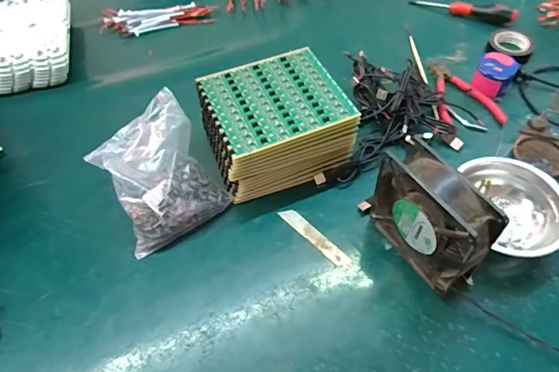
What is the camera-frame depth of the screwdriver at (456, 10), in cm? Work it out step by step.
Opposite edges: (408, 1), (516, 19)
Real size across the line of sight ≈ 19.0 cm
Apparent size = √((516 − 408)² + (19 − 1)²) = 109 px
Focal length ≈ 410 px
Distance from the camera = focal length × real size ÷ apparent size = 410 × 19.0 ÷ 109 = 71.5 cm
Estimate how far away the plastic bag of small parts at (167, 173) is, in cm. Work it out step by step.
Opposite edges: (129, 123), (189, 232)
Real size across the line of sight ≈ 14.6 cm
Apparent size = √((189 − 129)² + (232 − 123)²) = 124 px
Distance from the camera = focal length × real size ÷ apparent size = 410 × 14.6 ÷ 124 = 48.3 cm
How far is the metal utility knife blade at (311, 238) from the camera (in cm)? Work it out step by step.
Opposite edges: (283, 211), (349, 267)
Real size across the line of sight ≈ 10.0 cm
Apparent size = √((349 − 283)² + (267 − 211)²) = 87 px
Distance from the camera = focal length × real size ÷ apparent size = 410 × 10.0 ÷ 87 = 47.1 cm
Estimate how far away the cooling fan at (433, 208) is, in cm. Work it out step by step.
Opposite edges: (382, 158), (486, 256)
Real size across the line of sight ≈ 14.4 cm
Apparent size = √((486 − 382)² + (256 − 158)²) = 143 px
Distance from the camera = focal length × real size ÷ apparent size = 410 × 14.4 ÷ 143 = 41.3 cm
